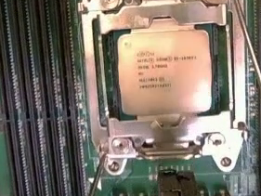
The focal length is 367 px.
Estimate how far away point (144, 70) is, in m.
0.17
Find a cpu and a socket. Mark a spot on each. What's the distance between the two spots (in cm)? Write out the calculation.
Cpu: pixel (165, 71), depth ≈ 16.9 cm
Socket: pixel (96, 85), depth ≈ 17.6 cm
Gap across the image ≈ 3.4 cm
Depth gap = 17.6 - 16.9 = 0.7 cm
Straight-line distance = √(gap across the image² + depth gap²) = √(3.4² + 0.7²) = 3.5 cm
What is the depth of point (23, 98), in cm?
17.9
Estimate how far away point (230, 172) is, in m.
0.18
